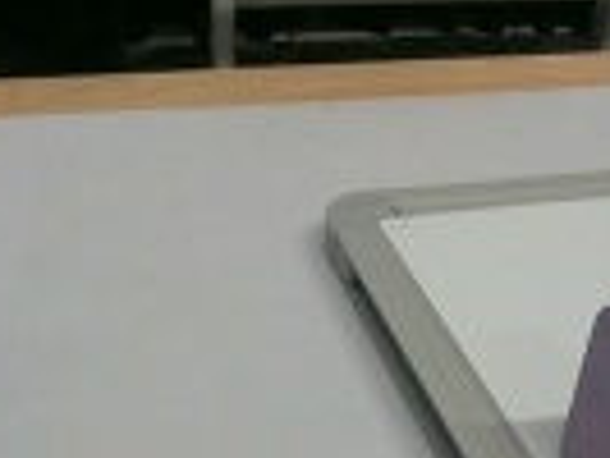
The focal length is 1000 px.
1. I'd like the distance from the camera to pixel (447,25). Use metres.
2.057 metres
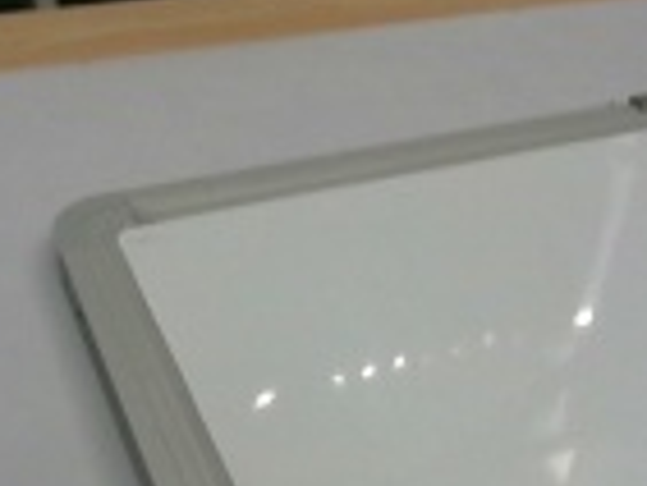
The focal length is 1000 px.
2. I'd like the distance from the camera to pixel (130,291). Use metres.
0.272 metres
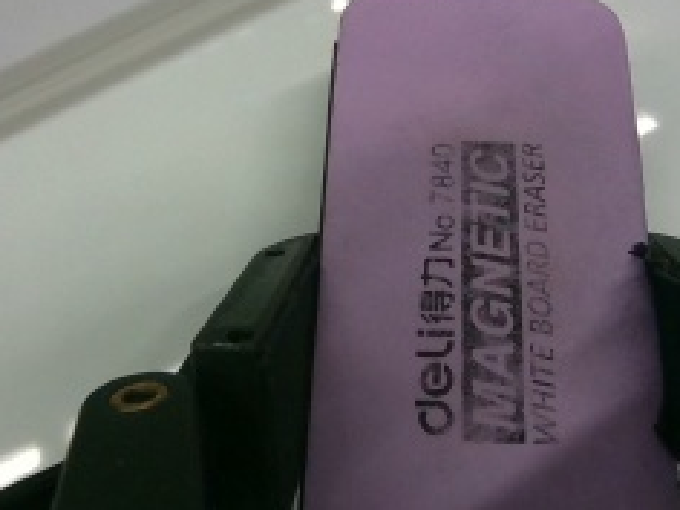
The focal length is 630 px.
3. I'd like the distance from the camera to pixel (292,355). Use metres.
0.076 metres
